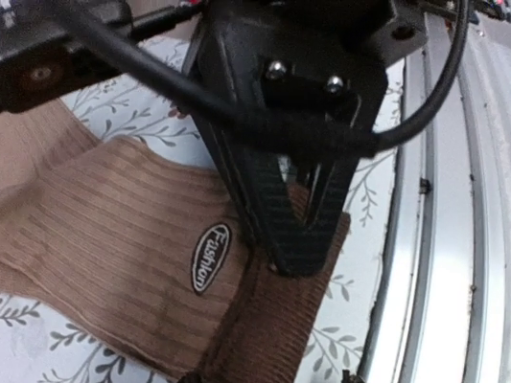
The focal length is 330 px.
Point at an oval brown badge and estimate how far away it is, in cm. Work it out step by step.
Pixel: (208, 258)
Endpoints: (195, 291), (222, 223)
Size in the image = √((222 − 195)² + (291 − 223)²) = 73 px
Real size ≈ 2.8 cm
Distance from the camera = focal length × real size ÷ size in the image = 330 × 2.8 ÷ 73 = 12.7 cm
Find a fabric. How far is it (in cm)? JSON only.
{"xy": [114, 234], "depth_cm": 12.5}
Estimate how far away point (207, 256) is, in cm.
11.9
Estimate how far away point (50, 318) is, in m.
0.116
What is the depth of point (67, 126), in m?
0.167
